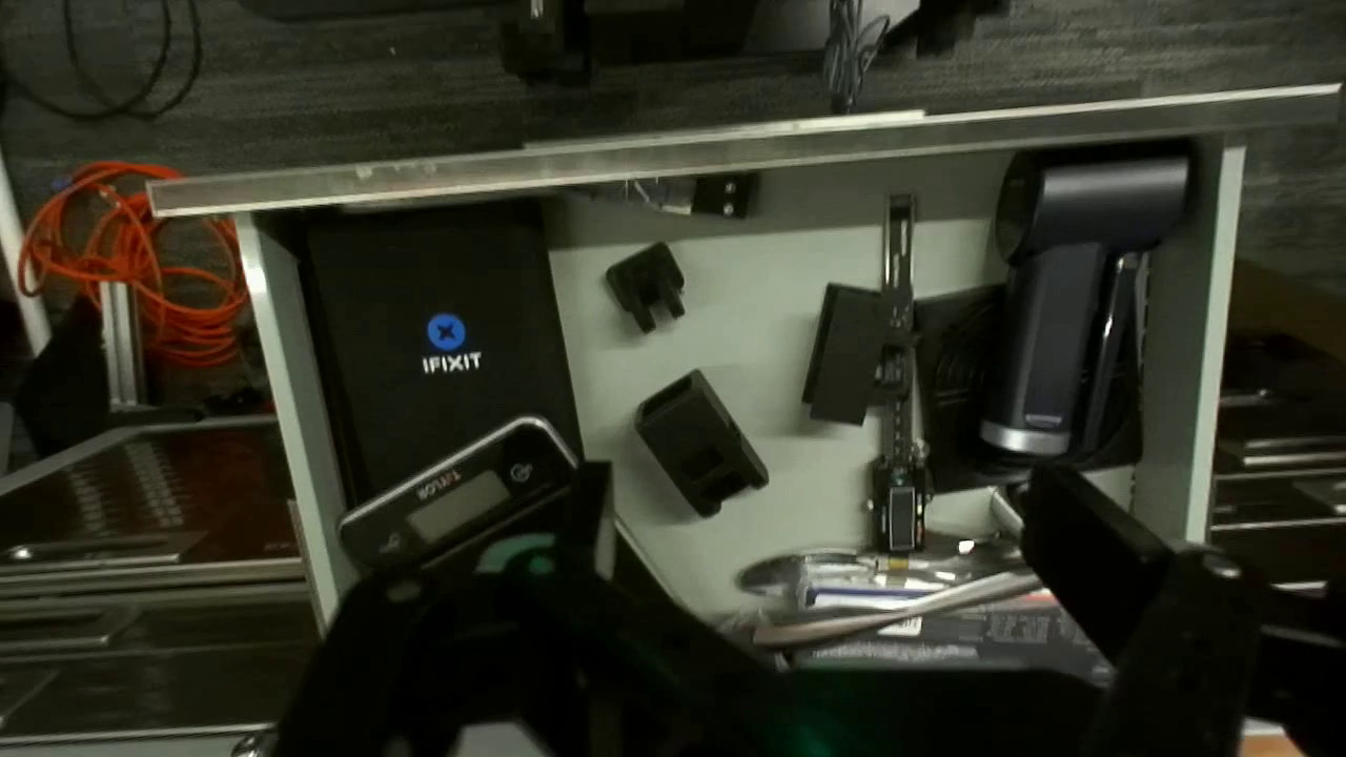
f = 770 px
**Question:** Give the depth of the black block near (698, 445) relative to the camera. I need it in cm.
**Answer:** 44.3 centimeters

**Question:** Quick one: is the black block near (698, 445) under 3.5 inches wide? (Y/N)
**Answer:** Y

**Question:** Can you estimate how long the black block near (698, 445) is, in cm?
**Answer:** 7.5 centimeters

